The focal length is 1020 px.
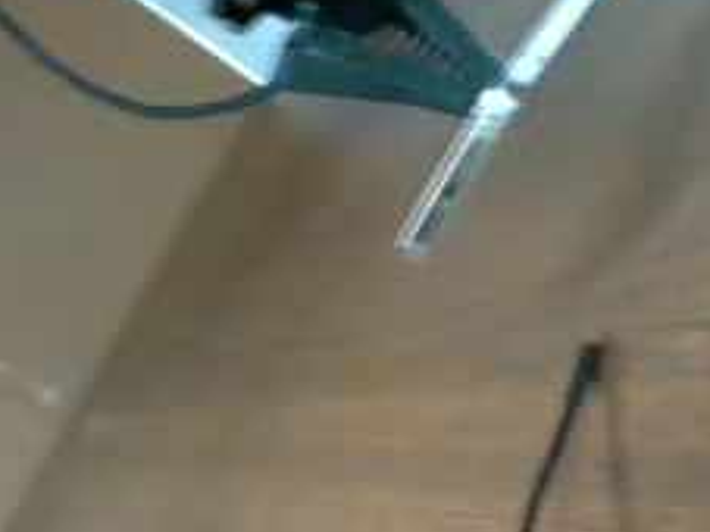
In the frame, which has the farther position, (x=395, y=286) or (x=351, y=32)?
(x=395, y=286)

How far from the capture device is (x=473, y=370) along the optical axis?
44.7 cm

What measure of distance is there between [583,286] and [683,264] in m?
0.05

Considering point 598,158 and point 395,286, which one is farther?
point 395,286

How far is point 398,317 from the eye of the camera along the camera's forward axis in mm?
538

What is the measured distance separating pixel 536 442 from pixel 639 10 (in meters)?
0.24

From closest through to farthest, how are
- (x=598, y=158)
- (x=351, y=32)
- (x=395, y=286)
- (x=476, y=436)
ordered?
(x=351, y=32), (x=476, y=436), (x=598, y=158), (x=395, y=286)

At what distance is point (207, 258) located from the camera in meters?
0.91

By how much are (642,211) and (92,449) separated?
23.16 inches

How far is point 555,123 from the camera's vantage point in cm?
51.3

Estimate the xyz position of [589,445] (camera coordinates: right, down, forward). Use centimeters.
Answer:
(8.2, 6.2, 35.8)

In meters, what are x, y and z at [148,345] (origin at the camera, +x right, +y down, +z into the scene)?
(-0.179, 0.067, 0.901)

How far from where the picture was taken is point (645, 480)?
32.7 cm

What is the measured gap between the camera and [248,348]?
2.279 feet

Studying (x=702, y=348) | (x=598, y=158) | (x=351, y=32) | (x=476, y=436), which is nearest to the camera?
(x=351, y=32)

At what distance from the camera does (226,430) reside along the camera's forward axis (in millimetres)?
646

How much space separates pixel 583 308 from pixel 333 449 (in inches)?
6.60

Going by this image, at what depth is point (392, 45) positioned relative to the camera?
1.055ft

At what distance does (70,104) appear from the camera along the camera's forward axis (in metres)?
1.03

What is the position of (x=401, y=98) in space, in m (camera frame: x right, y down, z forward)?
(0.015, -0.052, 0.310)

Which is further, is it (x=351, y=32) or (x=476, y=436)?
(x=476, y=436)

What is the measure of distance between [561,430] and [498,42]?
1.091 ft

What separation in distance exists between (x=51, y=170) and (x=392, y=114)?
44.0 cm
